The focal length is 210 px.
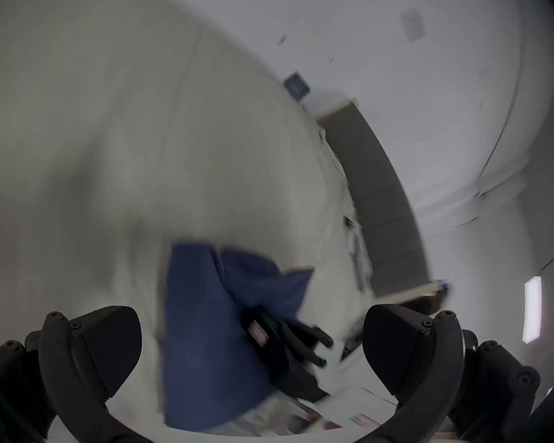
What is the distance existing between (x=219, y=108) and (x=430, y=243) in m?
5.02

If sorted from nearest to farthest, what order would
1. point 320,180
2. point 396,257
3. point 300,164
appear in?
point 300,164, point 320,180, point 396,257

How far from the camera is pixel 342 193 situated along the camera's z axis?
0.91 m

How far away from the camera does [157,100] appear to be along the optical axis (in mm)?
206

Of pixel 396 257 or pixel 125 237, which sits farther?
pixel 396 257

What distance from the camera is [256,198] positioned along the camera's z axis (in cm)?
33.3

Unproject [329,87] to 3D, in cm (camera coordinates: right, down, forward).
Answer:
(35.8, -83.7, 109.4)

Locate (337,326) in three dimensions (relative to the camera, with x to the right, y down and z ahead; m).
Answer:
(0.163, 0.274, 0.479)

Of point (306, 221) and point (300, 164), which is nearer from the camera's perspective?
point (306, 221)

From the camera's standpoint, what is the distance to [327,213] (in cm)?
62.8

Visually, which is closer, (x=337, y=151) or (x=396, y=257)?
(x=396, y=257)

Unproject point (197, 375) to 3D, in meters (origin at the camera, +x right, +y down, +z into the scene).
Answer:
(-0.067, 0.142, 0.142)

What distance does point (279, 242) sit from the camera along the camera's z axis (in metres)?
0.35

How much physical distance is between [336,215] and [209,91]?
55.9 centimetres

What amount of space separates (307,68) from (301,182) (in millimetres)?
875

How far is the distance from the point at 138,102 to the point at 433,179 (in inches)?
148.59

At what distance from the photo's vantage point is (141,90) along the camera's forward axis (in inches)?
7.35

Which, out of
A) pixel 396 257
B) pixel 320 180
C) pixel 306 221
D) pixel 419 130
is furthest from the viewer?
pixel 419 130

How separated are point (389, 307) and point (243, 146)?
34.8 cm

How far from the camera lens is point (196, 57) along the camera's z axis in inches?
13.16

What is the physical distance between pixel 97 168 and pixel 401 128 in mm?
2080

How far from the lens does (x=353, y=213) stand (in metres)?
0.92

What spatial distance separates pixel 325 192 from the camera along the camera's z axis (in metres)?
0.69
